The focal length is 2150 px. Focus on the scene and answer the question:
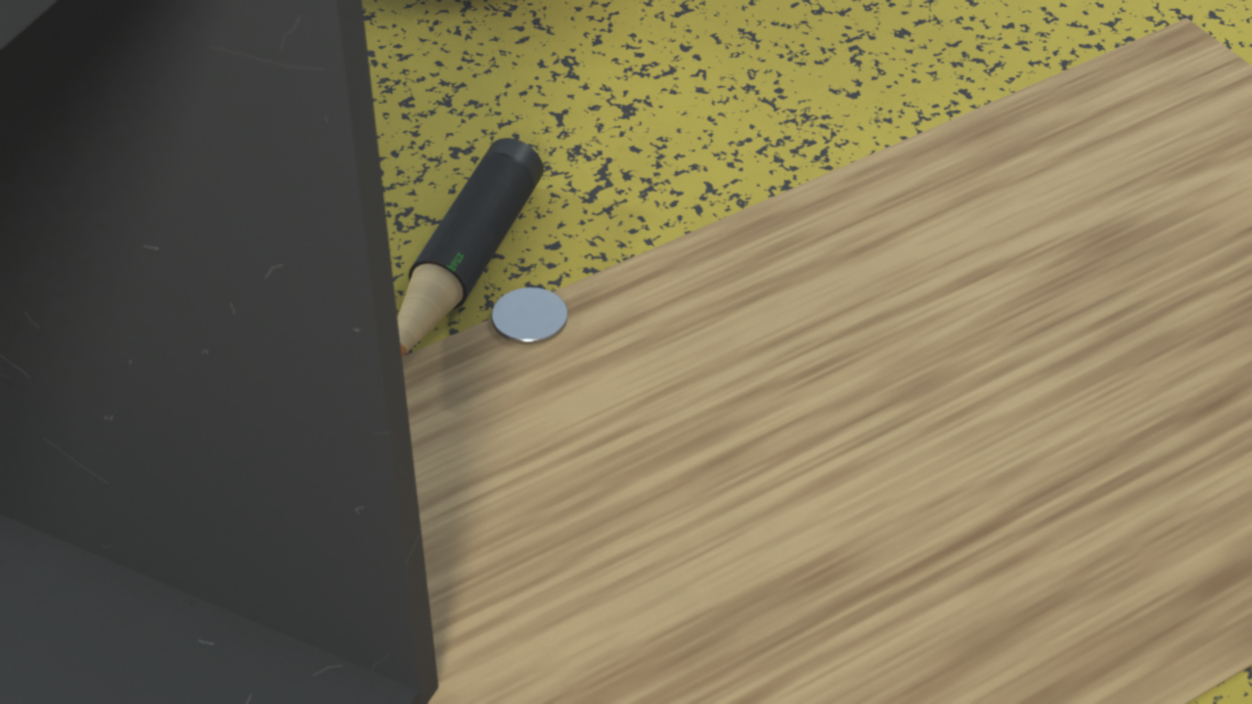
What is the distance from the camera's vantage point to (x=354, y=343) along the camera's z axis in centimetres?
43.2

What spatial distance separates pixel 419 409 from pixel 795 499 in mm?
106

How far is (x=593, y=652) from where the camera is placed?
52.9 centimetres

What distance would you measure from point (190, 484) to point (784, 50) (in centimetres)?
28.5

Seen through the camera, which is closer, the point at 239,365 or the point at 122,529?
the point at 239,365

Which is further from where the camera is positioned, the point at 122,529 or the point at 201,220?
the point at 122,529

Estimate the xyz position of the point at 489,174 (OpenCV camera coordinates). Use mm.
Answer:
(-40, -52, 629)

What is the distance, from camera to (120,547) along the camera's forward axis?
1.750ft

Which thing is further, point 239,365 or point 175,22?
point 239,365

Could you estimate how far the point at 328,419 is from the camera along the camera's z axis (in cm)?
45.4

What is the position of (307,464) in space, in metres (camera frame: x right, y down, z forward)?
(-0.070, 0.025, 0.470)

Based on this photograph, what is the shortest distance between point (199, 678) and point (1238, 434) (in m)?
0.281

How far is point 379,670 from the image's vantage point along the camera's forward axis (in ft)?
1.688

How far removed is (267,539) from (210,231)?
96 millimetres

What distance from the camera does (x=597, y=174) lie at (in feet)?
2.158

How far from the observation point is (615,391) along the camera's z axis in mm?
592

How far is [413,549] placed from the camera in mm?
479

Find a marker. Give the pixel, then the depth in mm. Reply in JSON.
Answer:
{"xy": [468, 237], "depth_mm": 611}
